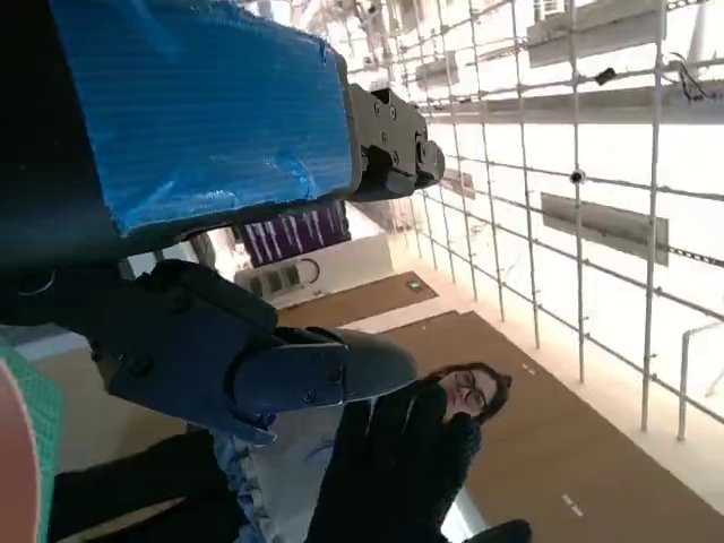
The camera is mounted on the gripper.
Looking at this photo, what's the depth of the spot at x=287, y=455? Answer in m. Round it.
Approx. 1.09 m
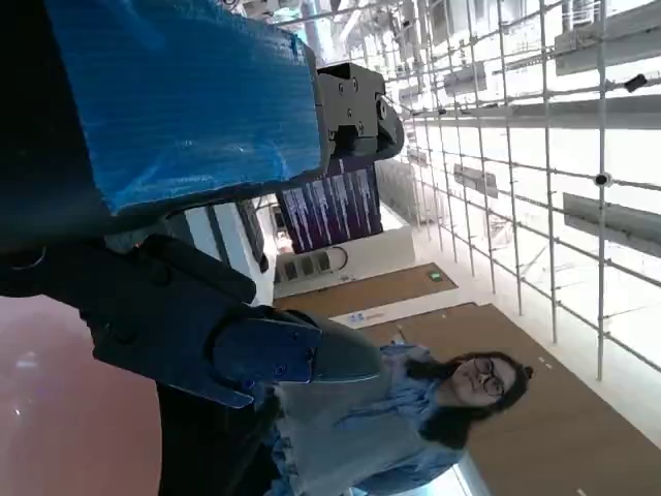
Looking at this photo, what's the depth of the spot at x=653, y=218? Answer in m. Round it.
Approx. 2.50 m
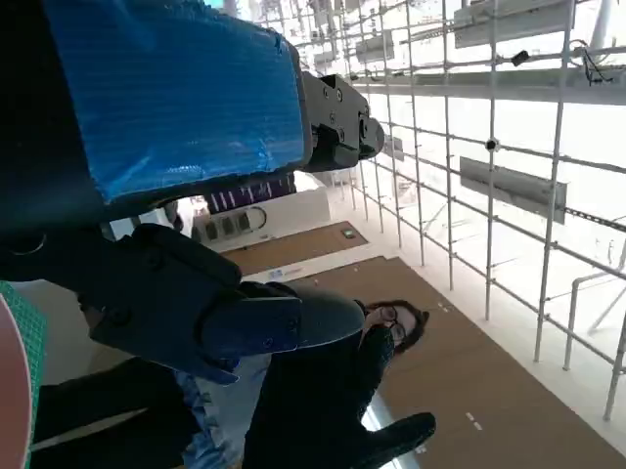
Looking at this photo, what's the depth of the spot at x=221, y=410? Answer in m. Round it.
Approx. 1.09 m
